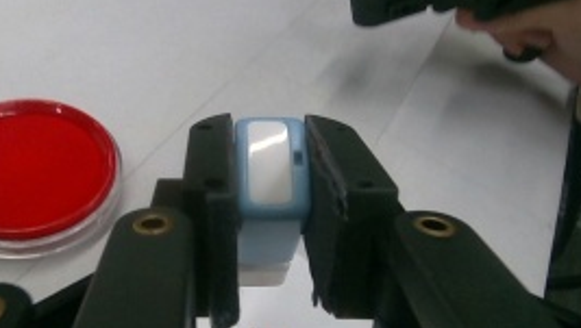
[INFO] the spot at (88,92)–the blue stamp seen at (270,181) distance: 18.3cm
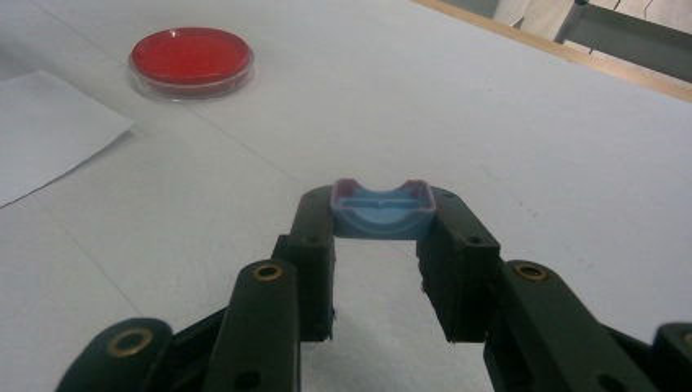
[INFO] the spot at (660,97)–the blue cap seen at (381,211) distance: 35.3cm
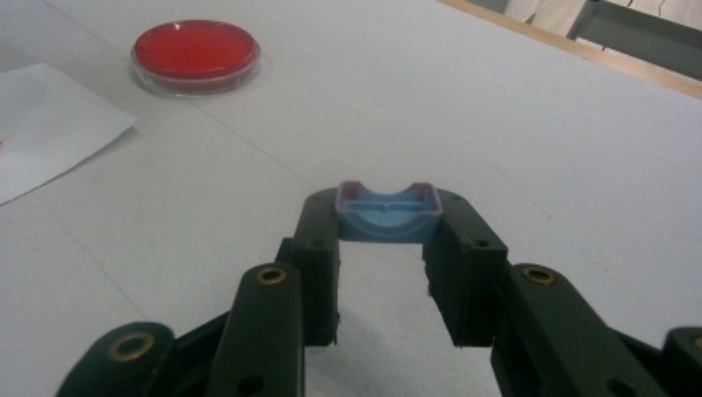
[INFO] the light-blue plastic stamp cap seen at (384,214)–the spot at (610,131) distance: 24.9cm
